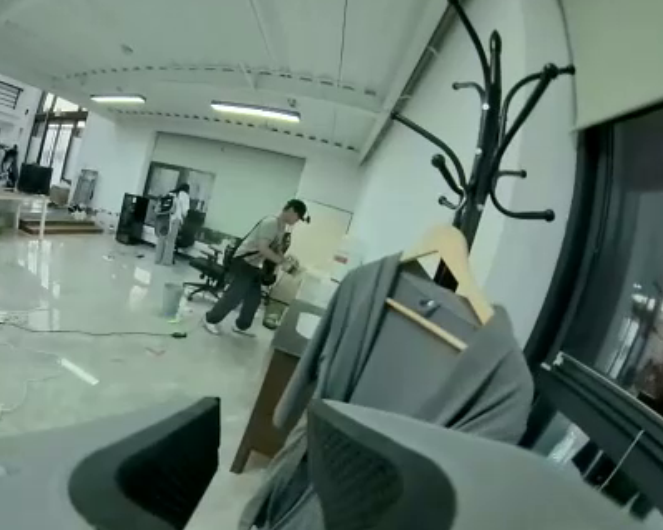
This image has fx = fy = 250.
Pixel (x=97, y=384) closer than pixel (x=215, y=489)?
=> no
Estimate the camera's range to pixel (x=72, y=265). Measure in m. Number only.
=> 2.09
How far into the scene is pixel (x=210, y=195), counting from the camera? Measure in m. Number only.
=> 4.15
camera to pixel (x=63, y=238) distance pls
Measure in m. Number only.
=> 2.73
Measure the straight-line distance from pixel (x=97, y=384) to pixel (x=72, y=265). Measure in m. Number only.
=> 2.32
distance camera pixel (x=213, y=181)
Measure in m. Number only.
=> 4.13
Would you say pixel (x=316, y=240) sits under 6 meters away from the camera?
=> yes
